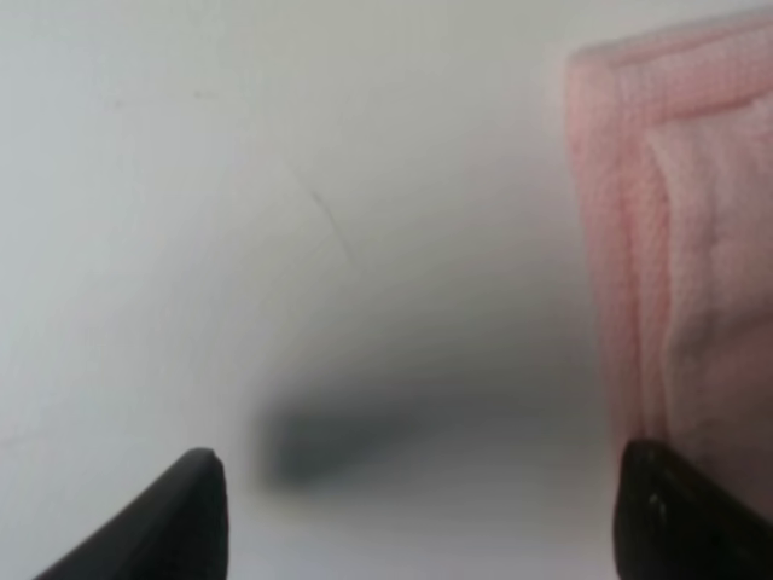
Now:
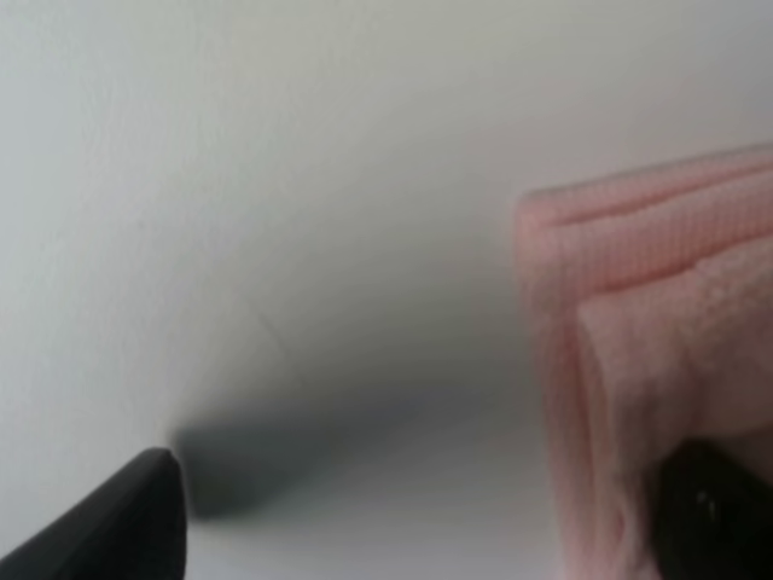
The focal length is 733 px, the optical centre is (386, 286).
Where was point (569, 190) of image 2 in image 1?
[620, 41]
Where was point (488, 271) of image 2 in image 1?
[539, 131]
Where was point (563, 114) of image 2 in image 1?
out of view
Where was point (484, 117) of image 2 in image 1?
out of view
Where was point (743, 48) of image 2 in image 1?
out of view
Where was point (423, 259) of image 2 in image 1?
[475, 118]
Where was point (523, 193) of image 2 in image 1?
[575, 47]
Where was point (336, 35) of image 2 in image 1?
out of view
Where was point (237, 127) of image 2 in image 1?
out of view
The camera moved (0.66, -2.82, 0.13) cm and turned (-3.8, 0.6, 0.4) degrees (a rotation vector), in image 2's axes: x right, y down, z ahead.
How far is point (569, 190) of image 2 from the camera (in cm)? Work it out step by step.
Same point in image 1: (620, 41)
Lens distortion: small
With the camera's turn undone = (620, 41) rotated by (3.8, -0.6, -0.4) degrees = (615, -15)
Parallax in y = -15 − 190 = -205 px
Pixels from centre = -15 − 286 = -301 px
Depth = (focal length × move down − pixels from centre × move ahead) / parallax = (733 × (-2.82) − (-301) × 0.13) / (-205) = (-2067.06 − (-39.13)) / (-205) = -2027.93 / (-205) = 9.9 cm
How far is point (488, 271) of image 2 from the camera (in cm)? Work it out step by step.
Same point in image 1: (539, 131)
Lens distortion: small
With the camera's turn undone = (539, 131) rotated by (3.8, -0.6, -0.4) degrees = (532, 79)
Parallax in y = 79 − 271 = -192 px
Pixels from centre = 79 − 286 = -207 px
Depth = (focal length × move down − pixels from centre × move ahead) / parallax = (733 × (-2.82) − (-207) × 0.13) / (-192) = (-2067.06 − (-26.91)) / (-192) = -2040.15 / (-192) = 10.6 cm
